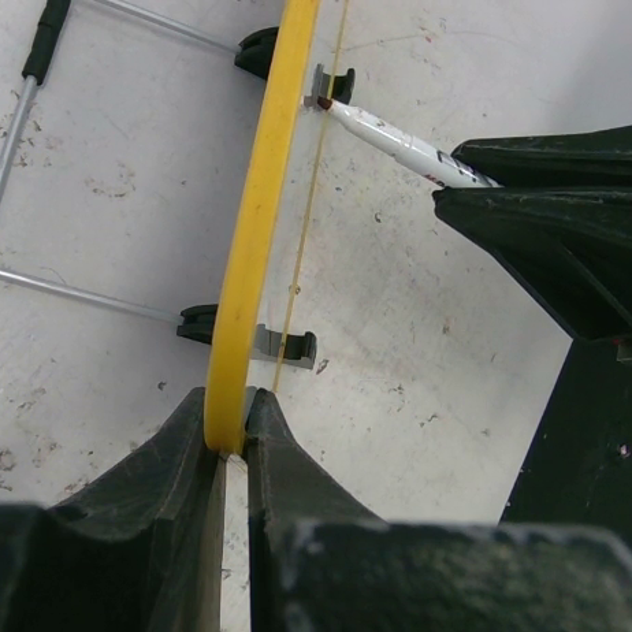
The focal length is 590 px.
Question: Does `assert z(the yellow strip at (242, 286)) <= z(the marker at (432, 163))` pass, with z the distance along the camera's optical axis?
A: yes
B: no
Answer: A

Question: Tap the marker at (432, 163) on its side farthest from the yellow strip at (242, 286). Does it scoot left or right as the camera sees it?
A: right
B: left
Answer: B

Question: Suppose a bug flipped the camera feed horizontally. Would the yellow strip at (242, 286) then show up to the left or right of the marker at (432, 163)?
A: right
B: left
Answer: A

Question: A curtain is raised over the photo from its bottom edge. Which of the marker at (432, 163) or the yellow strip at (242, 286) gets covered first?
A: the yellow strip
B: the marker
Answer: A

